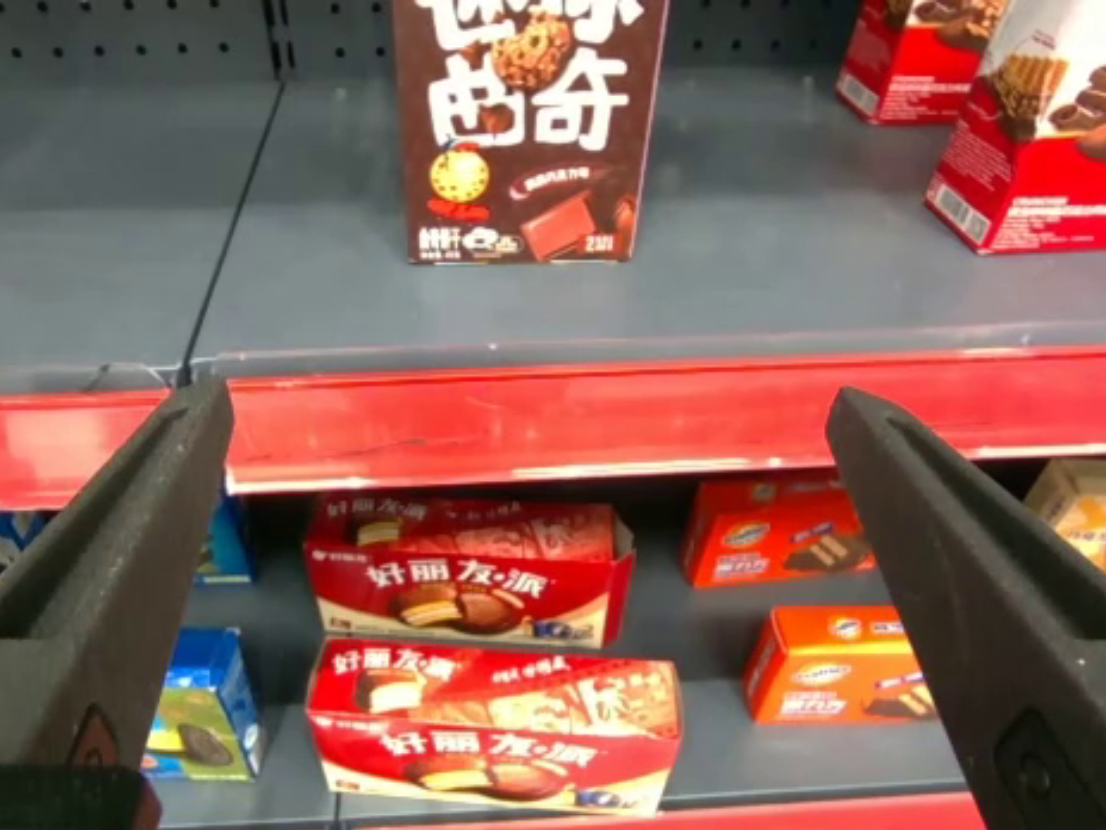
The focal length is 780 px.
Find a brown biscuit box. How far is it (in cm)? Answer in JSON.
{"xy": [527, 72], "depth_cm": 27.0}
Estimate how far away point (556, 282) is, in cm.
30.9
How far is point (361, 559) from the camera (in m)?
0.608
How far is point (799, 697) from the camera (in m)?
0.590
